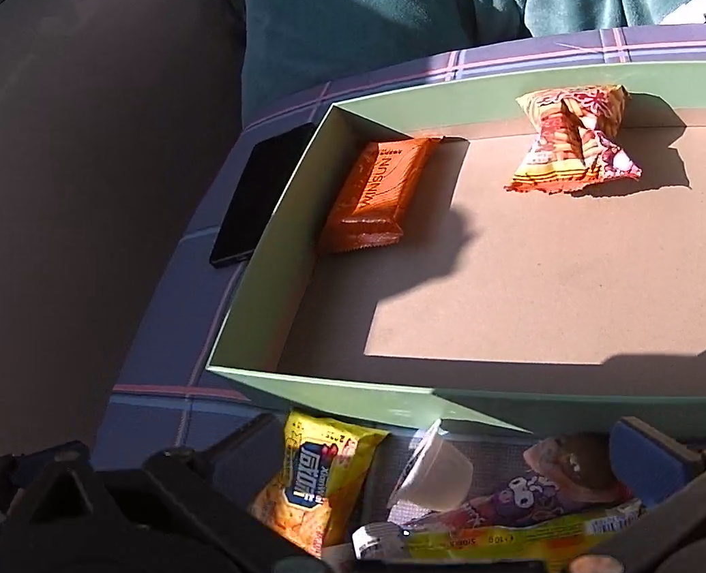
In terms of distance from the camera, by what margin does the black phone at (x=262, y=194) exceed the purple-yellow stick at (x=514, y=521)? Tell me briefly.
Just about 254 millimeters.
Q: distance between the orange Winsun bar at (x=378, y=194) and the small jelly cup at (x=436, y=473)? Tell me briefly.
I'd say 202 millimeters.
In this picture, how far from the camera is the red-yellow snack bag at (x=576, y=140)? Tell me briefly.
Roughly 274 millimeters from the viewpoint.
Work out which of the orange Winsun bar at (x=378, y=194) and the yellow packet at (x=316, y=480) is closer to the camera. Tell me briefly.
The yellow packet, I think.
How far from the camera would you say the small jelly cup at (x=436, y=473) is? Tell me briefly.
About 219 millimeters.
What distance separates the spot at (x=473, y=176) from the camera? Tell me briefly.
354 millimeters, roughly.
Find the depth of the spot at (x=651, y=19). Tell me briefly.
Maybe 397 millimeters.
